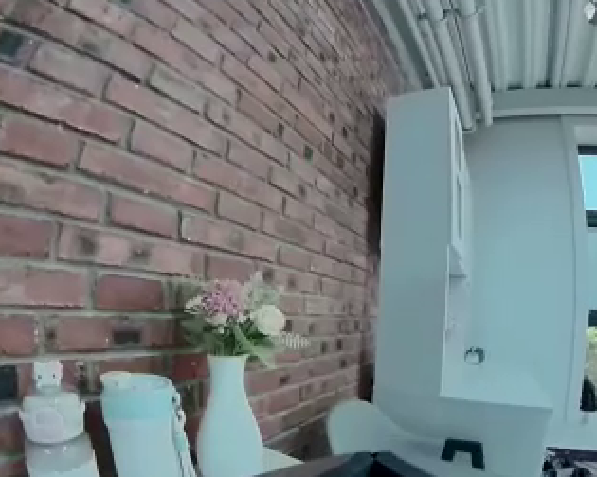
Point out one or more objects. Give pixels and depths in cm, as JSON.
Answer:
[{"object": "vase", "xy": [226, 419], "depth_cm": 36.1}]

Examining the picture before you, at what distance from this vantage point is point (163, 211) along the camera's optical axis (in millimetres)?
469

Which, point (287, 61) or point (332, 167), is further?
point (332, 167)

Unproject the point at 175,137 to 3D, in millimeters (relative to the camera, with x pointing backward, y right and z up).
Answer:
(-494, -210, 175)

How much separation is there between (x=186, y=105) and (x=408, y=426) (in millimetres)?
1038

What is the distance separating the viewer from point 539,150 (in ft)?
5.662

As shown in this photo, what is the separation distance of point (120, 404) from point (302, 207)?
0.591 m

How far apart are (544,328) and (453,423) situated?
1.354m

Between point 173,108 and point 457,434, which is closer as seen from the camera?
point 173,108

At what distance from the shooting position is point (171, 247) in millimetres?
472

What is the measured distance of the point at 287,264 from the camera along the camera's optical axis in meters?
0.694

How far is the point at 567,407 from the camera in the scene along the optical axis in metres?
1.110

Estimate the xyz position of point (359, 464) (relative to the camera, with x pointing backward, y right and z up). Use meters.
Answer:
(-0.079, 0.018, -0.079)

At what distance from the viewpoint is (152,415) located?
0.906 feet

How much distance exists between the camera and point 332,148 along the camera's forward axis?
2.956 feet

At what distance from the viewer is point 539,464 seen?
460 mm

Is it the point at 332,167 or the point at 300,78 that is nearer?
the point at 300,78

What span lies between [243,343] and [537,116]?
2681 millimetres
